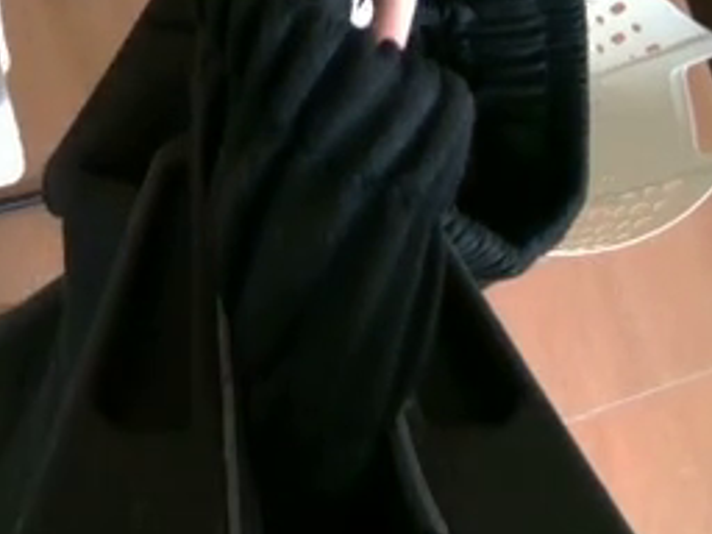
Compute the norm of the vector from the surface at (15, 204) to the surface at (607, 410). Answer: 3.0 ft.
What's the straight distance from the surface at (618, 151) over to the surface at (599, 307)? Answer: 0.9 ft.
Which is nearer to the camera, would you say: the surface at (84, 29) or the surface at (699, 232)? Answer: The surface at (84, 29).
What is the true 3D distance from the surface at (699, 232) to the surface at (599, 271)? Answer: 0.7 ft.
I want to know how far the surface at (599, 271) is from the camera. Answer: 4.9 ft.
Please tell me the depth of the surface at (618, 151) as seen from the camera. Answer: 4.3 ft.
